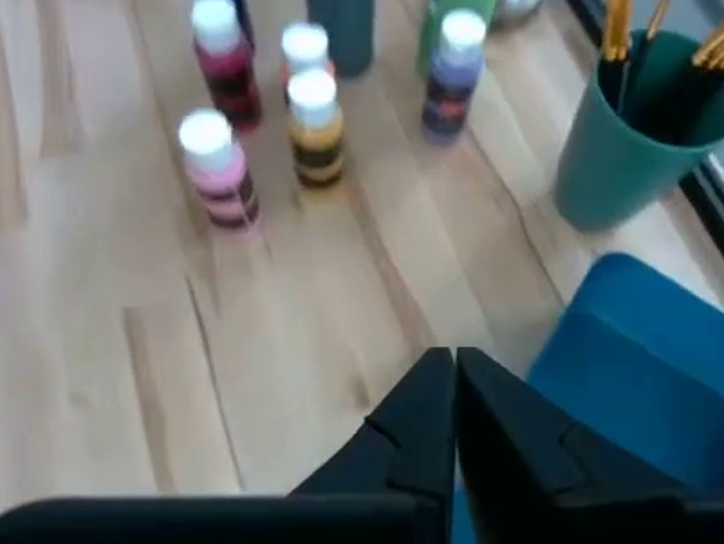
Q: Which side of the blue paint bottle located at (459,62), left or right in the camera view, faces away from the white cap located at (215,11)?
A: Right.
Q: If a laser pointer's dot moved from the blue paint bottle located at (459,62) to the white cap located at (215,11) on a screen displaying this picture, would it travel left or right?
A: Left.
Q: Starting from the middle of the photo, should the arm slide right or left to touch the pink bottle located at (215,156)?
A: Left.
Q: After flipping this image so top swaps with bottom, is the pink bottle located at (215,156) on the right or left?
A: Left.
